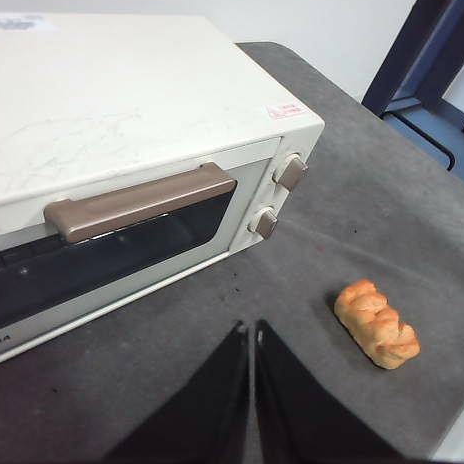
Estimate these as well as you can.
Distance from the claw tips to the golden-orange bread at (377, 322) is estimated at 41.5 cm.
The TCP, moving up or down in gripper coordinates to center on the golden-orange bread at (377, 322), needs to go 20.8 cm down.
